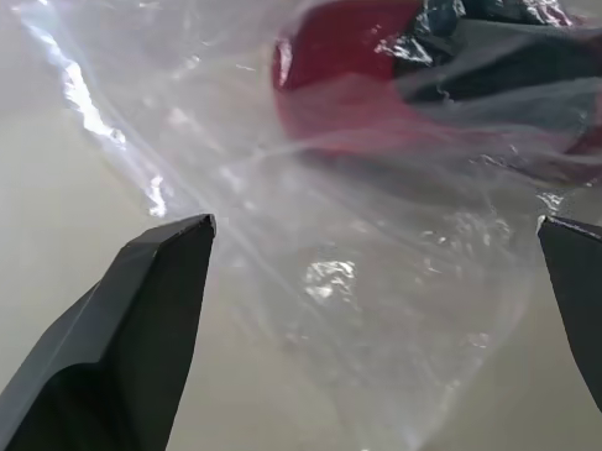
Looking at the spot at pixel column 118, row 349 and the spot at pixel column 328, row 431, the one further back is the spot at pixel column 328, row 431.
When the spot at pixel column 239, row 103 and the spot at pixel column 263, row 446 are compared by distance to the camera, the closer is the spot at pixel column 263, row 446.
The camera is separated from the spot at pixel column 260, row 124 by two hundred thirteen millimetres.
